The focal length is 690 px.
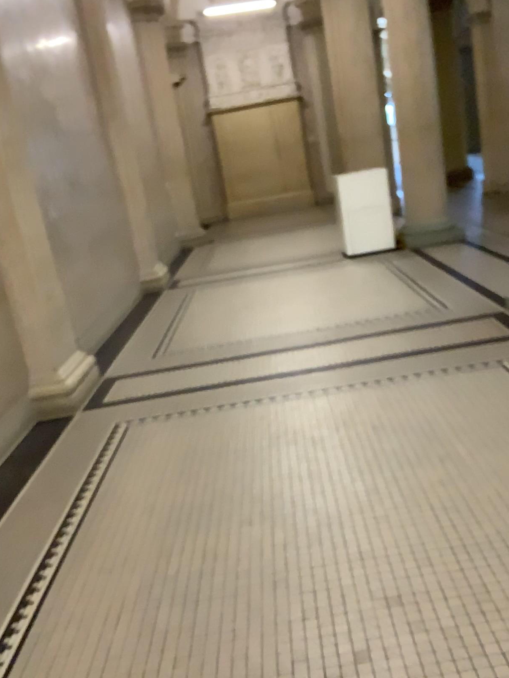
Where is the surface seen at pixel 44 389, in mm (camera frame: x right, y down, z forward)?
(-1374, 329, 4507)

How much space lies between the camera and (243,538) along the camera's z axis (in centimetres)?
265

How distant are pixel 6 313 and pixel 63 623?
241cm

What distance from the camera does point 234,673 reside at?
6.41 feet

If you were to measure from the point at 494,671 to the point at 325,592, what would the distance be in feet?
1.96

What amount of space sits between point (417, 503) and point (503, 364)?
1.60 metres

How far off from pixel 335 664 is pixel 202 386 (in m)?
2.73

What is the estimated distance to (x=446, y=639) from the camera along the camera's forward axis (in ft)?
6.33

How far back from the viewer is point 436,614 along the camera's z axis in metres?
2.04

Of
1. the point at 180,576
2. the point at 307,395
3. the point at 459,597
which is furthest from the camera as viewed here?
the point at 307,395

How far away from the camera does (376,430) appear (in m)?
3.39

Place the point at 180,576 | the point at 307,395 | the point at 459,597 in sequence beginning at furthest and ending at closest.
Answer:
1. the point at 307,395
2. the point at 180,576
3. the point at 459,597

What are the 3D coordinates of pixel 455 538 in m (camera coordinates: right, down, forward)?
(0.71, 0.70, 2.39)

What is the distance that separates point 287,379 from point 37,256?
71.4 inches

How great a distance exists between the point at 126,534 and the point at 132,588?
400 millimetres

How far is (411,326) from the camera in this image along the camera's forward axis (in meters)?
4.94

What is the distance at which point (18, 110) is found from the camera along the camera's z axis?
15.1 ft

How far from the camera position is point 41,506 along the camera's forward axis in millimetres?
3238

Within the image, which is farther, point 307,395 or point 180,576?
point 307,395

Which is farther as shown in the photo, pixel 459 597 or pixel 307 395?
pixel 307 395

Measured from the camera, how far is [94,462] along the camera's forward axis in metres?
3.64

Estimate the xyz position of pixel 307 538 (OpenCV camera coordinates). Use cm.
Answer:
(20, 75, 257)
